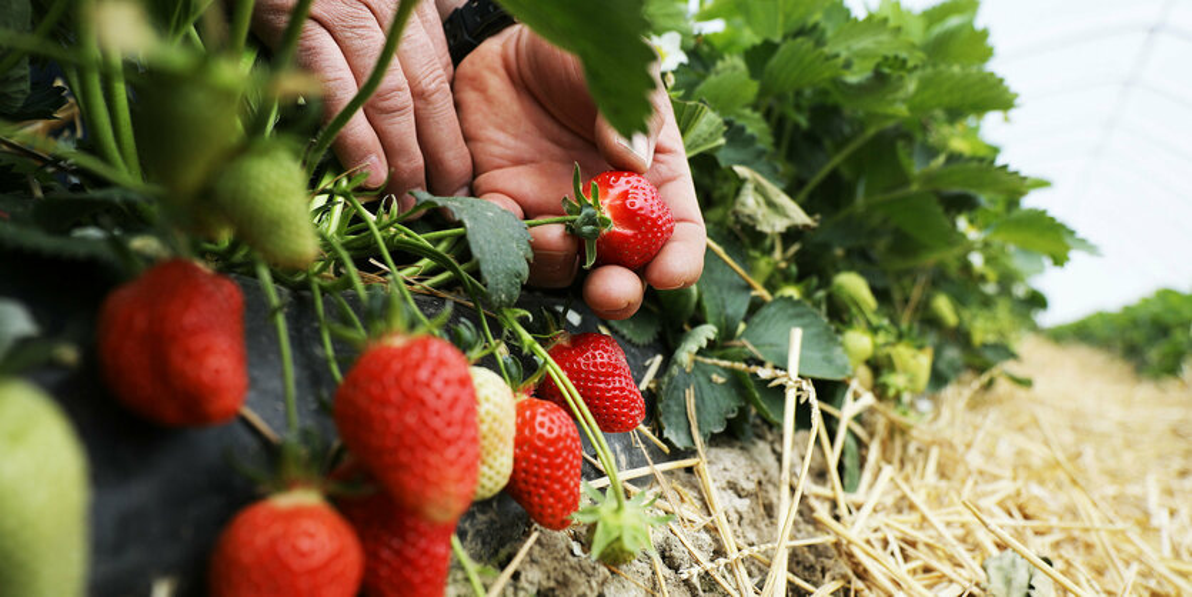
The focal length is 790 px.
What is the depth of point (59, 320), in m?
0.202
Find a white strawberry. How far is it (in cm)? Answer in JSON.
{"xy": [494, 430], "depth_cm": 23.1}
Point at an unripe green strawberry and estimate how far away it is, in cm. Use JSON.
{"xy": [187, 122], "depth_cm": 16.2}
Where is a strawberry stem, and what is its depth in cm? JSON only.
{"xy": [281, 346], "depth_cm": 20.9}
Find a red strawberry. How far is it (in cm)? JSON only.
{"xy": [414, 423], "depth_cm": 19.2}
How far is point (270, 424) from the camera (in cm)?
22.0
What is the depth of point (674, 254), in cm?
34.5
